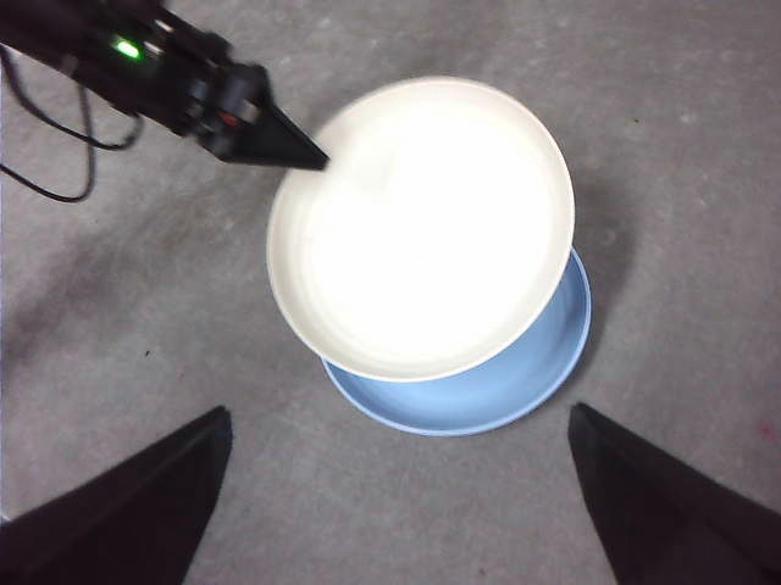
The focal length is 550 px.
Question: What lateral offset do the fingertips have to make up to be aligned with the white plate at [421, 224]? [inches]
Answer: Right 0.6 inches.

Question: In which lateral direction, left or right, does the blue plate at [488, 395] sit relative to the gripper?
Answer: Right.

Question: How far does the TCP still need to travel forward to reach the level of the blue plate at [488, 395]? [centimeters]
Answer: 21.9 centimeters.

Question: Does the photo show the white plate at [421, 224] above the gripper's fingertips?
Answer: Yes.

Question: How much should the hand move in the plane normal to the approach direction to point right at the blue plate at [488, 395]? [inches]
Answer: Right 2.4 inches, down 5.1 inches.

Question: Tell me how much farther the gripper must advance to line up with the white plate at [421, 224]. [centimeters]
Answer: 25.8 centimeters.

